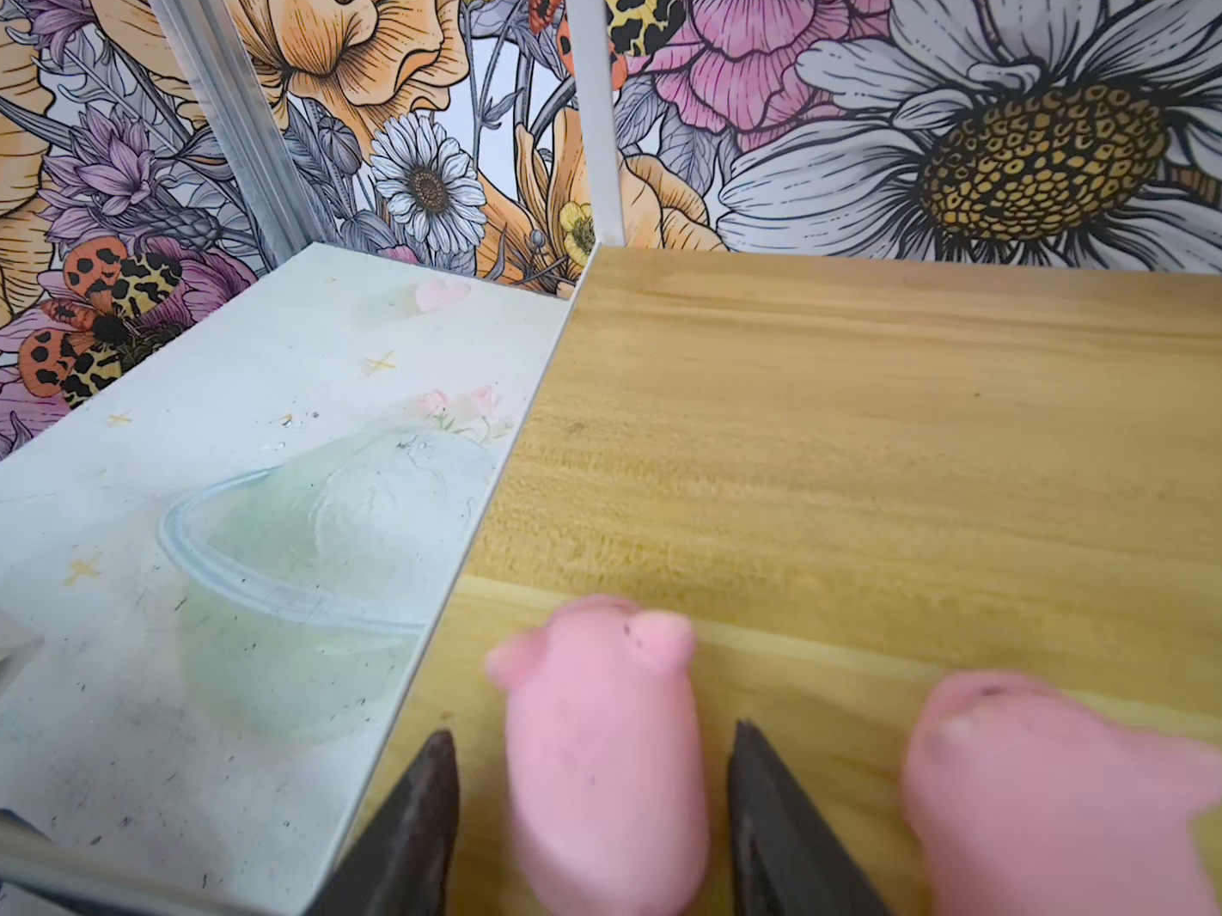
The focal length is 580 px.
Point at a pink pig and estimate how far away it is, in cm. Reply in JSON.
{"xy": [605, 767], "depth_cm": 8.0}
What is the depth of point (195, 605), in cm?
32.4
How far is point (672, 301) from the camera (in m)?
0.194
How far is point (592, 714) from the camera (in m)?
0.083
